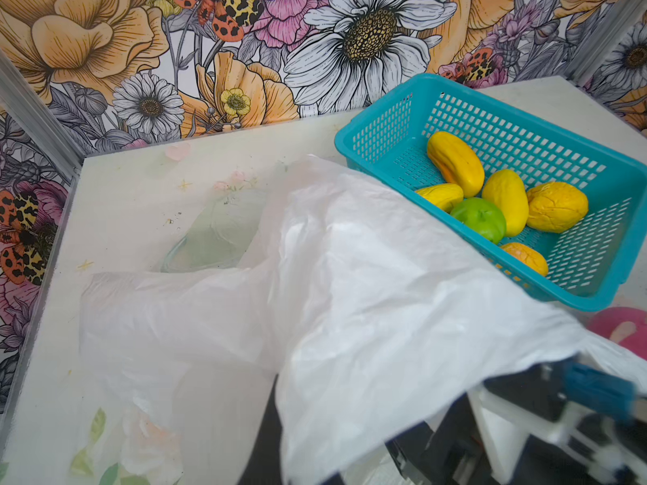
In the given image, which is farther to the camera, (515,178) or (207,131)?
(207,131)

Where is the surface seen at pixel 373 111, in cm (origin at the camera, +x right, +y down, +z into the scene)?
(7.7, -19.9, 44.8)

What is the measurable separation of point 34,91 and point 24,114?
4.3cm

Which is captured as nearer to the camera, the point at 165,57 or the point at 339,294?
the point at 339,294

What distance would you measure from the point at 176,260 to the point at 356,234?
1.316 feet

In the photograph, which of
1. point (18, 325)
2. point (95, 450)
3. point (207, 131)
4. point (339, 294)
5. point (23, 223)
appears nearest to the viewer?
point (339, 294)

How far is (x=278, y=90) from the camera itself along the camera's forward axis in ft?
1.83

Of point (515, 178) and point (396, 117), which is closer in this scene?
point (515, 178)

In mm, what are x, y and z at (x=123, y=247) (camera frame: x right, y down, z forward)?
(-327, 8, 408)

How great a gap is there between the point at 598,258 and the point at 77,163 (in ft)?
2.84

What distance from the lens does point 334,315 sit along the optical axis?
69mm

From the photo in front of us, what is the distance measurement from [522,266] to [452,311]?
307 mm

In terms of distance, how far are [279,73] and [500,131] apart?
41.0 cm

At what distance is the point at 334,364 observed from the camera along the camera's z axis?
66 mm

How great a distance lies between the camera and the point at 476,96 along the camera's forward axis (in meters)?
0.48

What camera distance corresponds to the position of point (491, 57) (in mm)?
659

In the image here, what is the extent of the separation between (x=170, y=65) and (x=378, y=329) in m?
0.58

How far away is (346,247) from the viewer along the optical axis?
0.08 metres

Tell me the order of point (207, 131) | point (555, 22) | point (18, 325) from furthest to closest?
point (555, 22) → point (207, 131) → point (18, 325)

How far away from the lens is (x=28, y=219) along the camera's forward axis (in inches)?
15.80

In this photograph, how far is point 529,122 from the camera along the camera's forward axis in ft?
1.49

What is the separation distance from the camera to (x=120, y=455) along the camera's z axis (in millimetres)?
284

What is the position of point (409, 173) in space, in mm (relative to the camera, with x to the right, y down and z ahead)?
(156, -121, 529)
